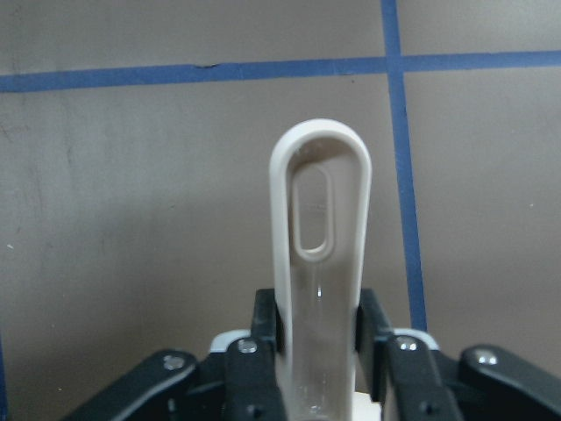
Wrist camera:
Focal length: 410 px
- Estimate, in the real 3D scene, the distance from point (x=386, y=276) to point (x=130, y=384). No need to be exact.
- 177 mm
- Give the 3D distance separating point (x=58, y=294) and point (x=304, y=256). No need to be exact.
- 152 mm
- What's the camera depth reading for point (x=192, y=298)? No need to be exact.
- 229 mm
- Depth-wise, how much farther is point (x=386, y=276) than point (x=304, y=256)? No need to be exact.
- 95 mm
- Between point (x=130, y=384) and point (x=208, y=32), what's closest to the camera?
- Point (x=130, y=384)
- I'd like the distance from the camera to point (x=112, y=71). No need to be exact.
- 226 mm
